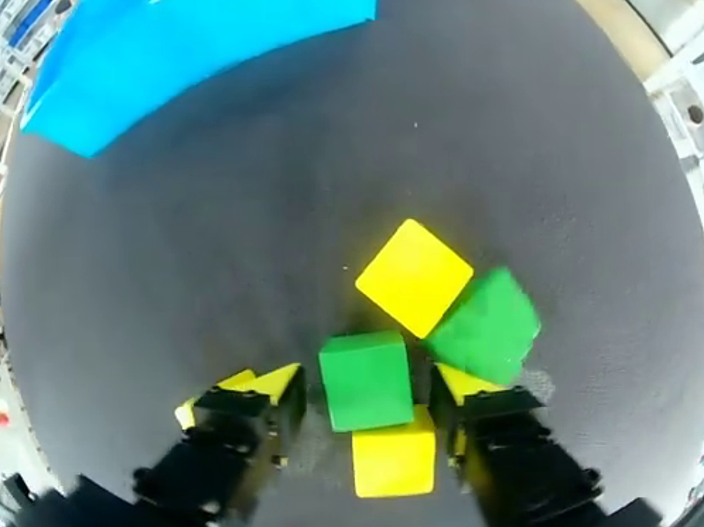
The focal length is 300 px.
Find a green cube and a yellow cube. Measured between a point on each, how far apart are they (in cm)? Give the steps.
Green cube: at (364, 366), depth ≈ 9.2 cm
Yellow cube: at (414, 277), depth ≈ 9.5 cm
Offset across the image ≈ 3.3 cm
Depth offset = 9.5 - 9.2 = 0.3 cm
Straight-line distance = √(offset across the image² + depth offset²) = √(3.3² + 0.3²) = 3.3 cm
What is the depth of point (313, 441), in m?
0.115
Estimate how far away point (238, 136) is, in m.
0.129
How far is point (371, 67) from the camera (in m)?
0.132
